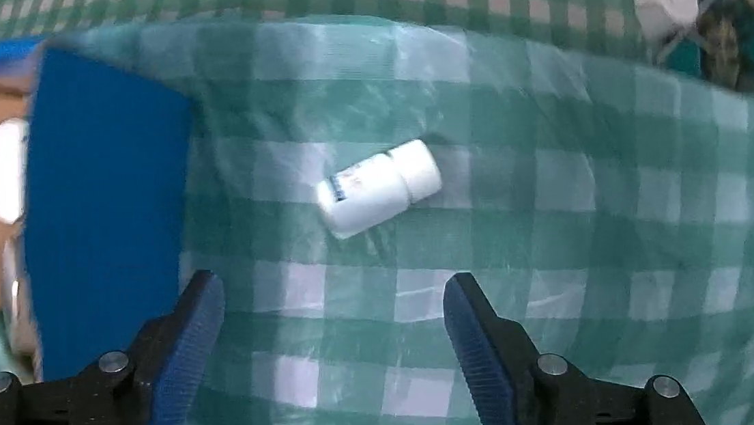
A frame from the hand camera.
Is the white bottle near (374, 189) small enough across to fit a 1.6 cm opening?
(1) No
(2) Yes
1

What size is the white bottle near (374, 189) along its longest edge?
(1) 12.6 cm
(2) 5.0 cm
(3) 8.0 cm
2

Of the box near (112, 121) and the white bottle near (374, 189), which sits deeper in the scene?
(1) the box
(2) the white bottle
2

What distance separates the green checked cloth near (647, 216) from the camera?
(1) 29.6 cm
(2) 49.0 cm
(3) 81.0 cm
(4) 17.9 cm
4

